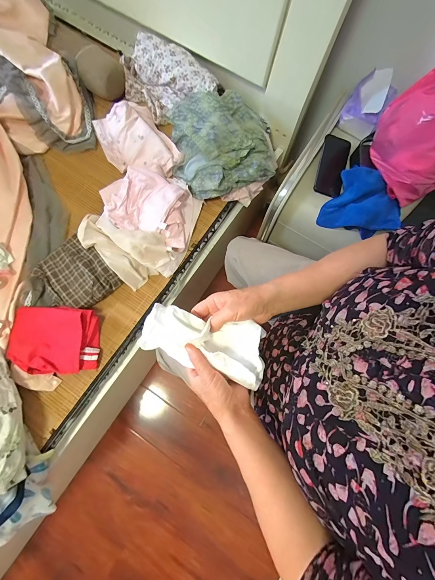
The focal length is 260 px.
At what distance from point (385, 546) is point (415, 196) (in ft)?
2.35

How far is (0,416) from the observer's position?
499 millimetres

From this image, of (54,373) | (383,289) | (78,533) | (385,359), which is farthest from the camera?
(78,533)

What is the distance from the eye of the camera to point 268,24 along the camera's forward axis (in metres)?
0.63

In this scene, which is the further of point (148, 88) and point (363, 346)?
point (148, 88)

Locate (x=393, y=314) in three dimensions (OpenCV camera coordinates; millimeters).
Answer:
(173, 24, 254)

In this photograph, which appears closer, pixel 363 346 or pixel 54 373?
pixel 363 346

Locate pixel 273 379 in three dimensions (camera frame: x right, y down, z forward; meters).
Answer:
(0.091, 0.147, 0.423)

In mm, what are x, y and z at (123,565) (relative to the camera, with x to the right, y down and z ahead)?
(-306, 901, 842)

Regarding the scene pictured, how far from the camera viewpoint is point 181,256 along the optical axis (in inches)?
26.53

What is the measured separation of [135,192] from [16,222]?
1.021ft

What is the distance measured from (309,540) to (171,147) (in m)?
0.83

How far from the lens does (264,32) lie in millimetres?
658

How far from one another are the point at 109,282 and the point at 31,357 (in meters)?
0.23

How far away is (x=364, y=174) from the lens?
0.64 m

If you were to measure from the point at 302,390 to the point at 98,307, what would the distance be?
1.760 feet

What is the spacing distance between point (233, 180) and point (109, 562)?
1.25m

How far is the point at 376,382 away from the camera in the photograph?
0.788 feet

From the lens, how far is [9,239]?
642 mm

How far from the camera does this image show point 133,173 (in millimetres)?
680

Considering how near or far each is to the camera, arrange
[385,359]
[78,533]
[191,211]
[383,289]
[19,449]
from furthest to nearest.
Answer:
[78,533] → [191,211] → [19,449] → [383,289] → [385,359]

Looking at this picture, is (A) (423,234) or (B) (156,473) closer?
(A) (423,234)

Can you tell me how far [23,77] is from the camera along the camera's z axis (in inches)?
27.51
